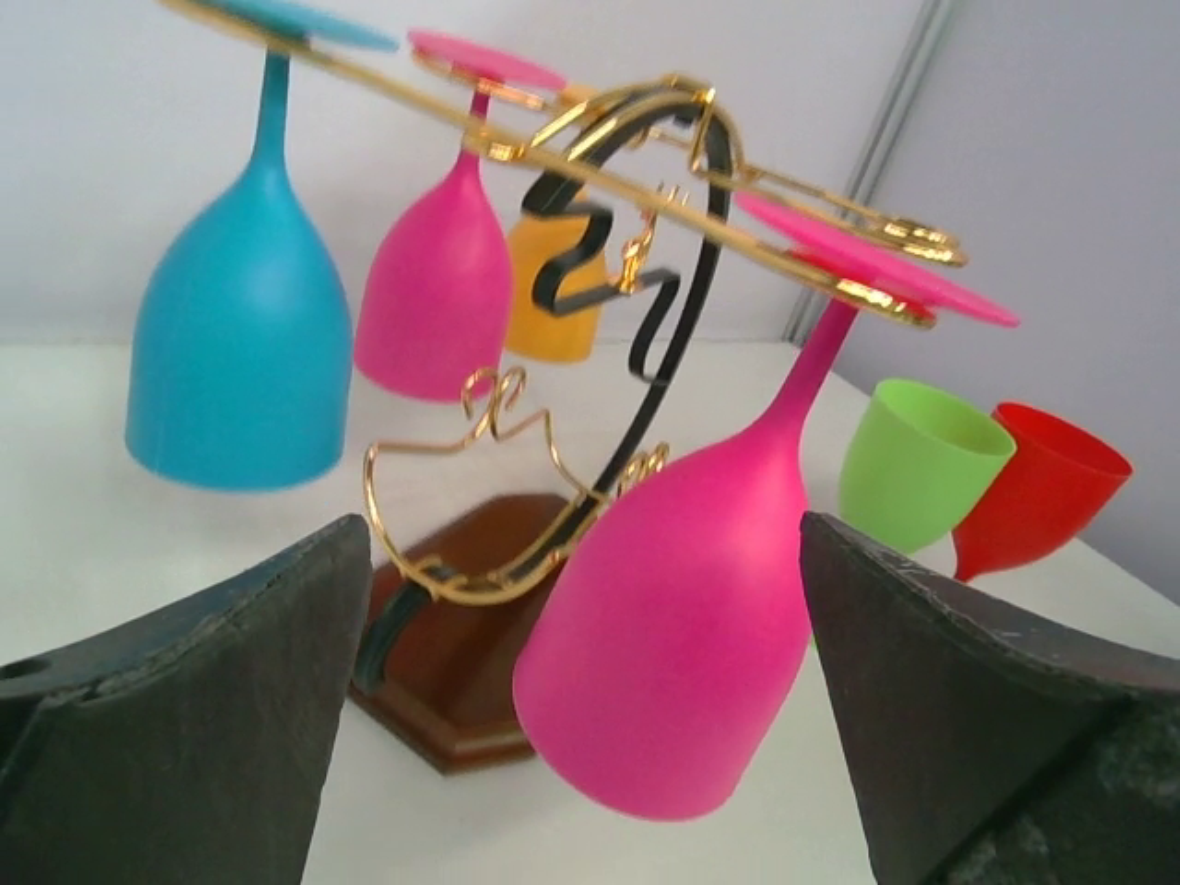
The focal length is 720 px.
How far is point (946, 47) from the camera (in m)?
0.828
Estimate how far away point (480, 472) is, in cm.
53.0
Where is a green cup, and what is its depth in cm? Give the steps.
Position in the image: (928, 452)
Opposite edges: (854, 438), (978, 499)
Span in pixels = √((978 − 854)² + (499 − 438)²) = 138 px
Actual span ≈ 7.5 cm
Distance = focal length × actual span / span in pixels = 720 × 7.5 / 138 = 39.1 cm
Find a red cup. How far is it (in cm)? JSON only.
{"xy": [1062, 474], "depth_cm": 41.1}
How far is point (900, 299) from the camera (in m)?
0.148
